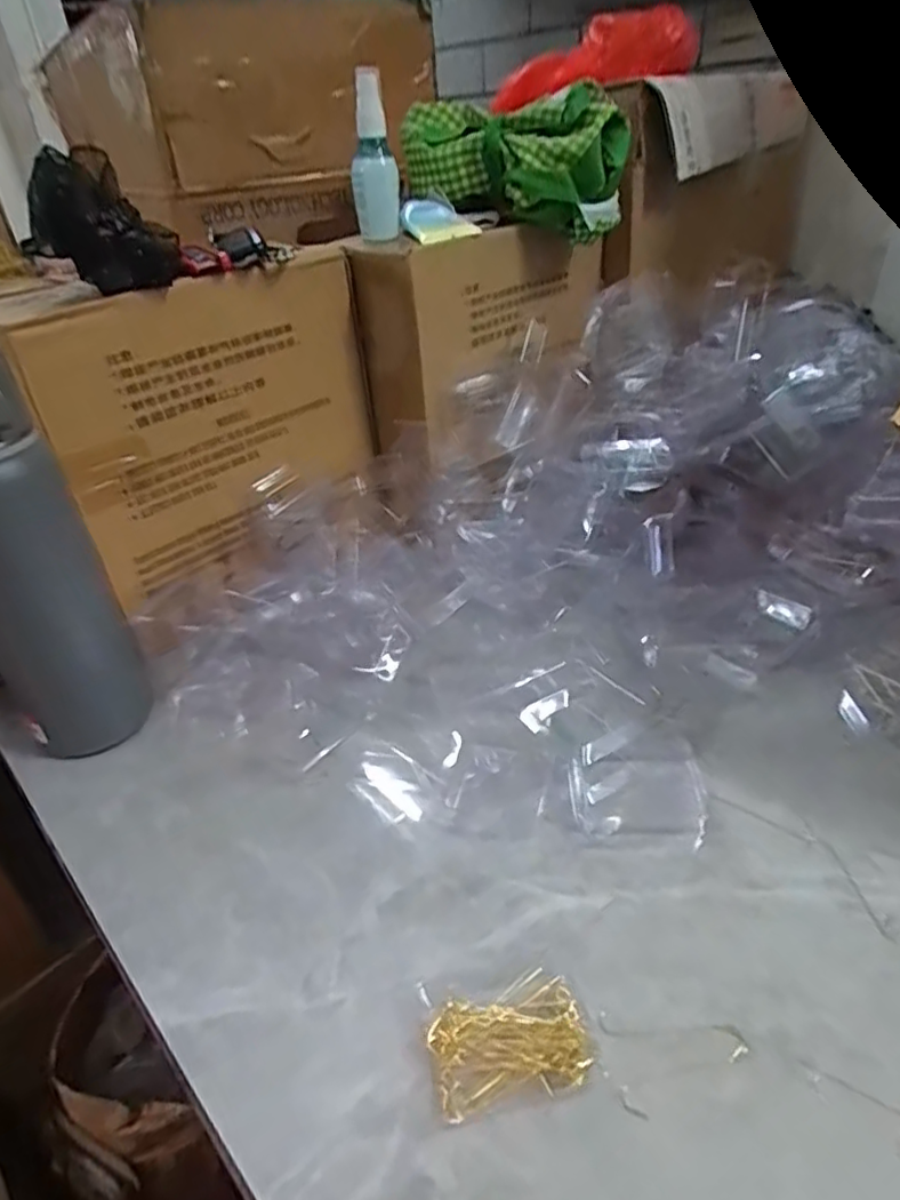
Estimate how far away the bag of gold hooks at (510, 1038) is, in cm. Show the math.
Endpoints: (430, 1069), (585, 1021)
Physical span ≈ 7.4 cm
Apparent span = √((585 - 430)² + (1069 - 1021)²) = 162 px
Focal length ≈ 700 px
Distance = focal length · physical span / apparent span = 700 · 7.4 / 162 = 32.0 cm
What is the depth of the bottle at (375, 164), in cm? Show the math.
Endpoints: (374, 66), (374, 242)
Physical span ≈ 14.3 cm
Apparent span = 242 - 66 = 176 px
Distance = focal length · physical span / apparent span = 700 · 14.3 / 176 = 56.9 cm
